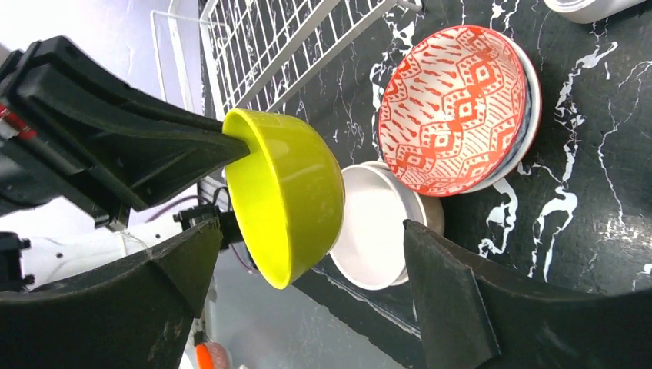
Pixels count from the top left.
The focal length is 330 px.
### If someone dragged the yellow-green bowl at (x=288, y=196) to the white bowl at (x=377, y=231), would that drag bring the object closer to the camera or farther from it?
a. farther
b. closer
a

### The yellow-green bowl at (x=288, y=196) remains still. In the picture, must the red-patterned bowl at (x=454, y=108) travel down or up to get to it?
a. up
b. down
b

### On screen, relative to the white bowl at (x=377, y=231), is the red-patterned bowl at (x=454, y=108) up or down?
a. down
b. up
b

### Relative to the gripper, is the white bowl at (x=377, y=231) on the right or the left in this photo?
a. right
b. left
a

### Is the red-patterned bowl at (x=454, y=108) to the right of the parallel jaws?
a. Yes
b. No
a

### With respect to the red-patterned bowl at (x=454, y=108), where is the yellow-green bowl at (x=288, y=196) in depth from the camera: farther or closer?
a. farther
b. closer
b

